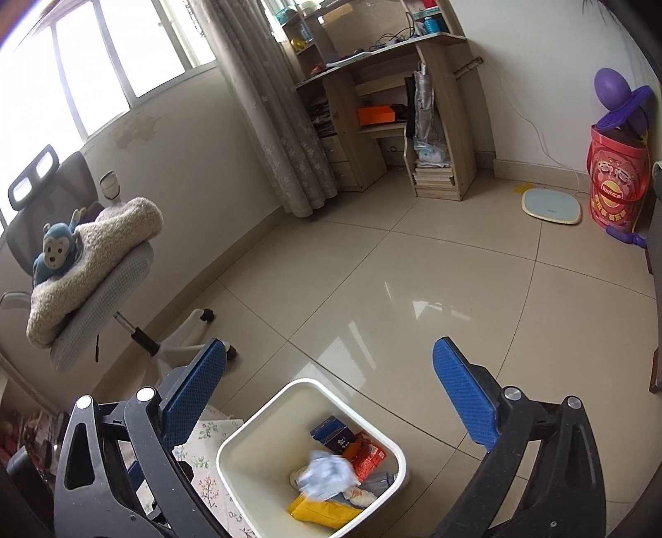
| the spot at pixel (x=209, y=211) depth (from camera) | 1258mm |
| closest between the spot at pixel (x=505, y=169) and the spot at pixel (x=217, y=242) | the spot at pixel (x=505, y=169) |
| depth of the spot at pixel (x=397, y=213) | 1122mm |
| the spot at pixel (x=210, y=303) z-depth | 1179mm |
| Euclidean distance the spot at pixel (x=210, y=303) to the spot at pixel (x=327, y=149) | 1044mm |
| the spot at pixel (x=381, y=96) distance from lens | 1186mm |
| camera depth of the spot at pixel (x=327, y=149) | 1327mm |
